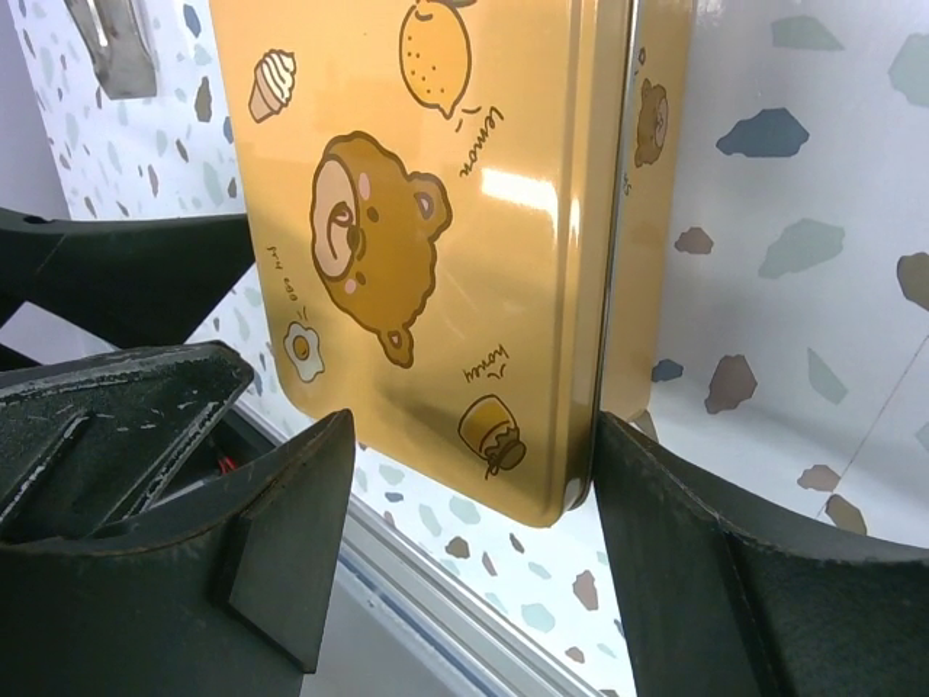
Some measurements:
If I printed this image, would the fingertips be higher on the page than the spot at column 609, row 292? No.
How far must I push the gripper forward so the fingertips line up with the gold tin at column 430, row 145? 3.1 centimeters.
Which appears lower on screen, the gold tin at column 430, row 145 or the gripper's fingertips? The gripper's fingertips.
